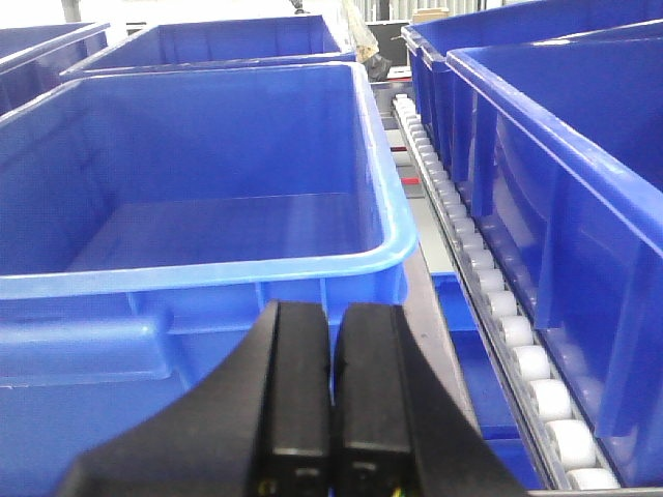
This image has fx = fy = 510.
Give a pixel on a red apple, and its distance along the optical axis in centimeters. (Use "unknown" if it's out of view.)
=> unknown
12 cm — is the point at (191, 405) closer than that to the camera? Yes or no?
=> Yes
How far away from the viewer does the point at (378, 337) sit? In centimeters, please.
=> Approximately 10.0 cm
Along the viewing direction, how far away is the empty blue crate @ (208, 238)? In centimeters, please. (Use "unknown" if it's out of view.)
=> Approximately 56.1 cm
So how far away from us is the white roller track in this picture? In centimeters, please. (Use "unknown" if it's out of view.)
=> Approximately 45.8 cm
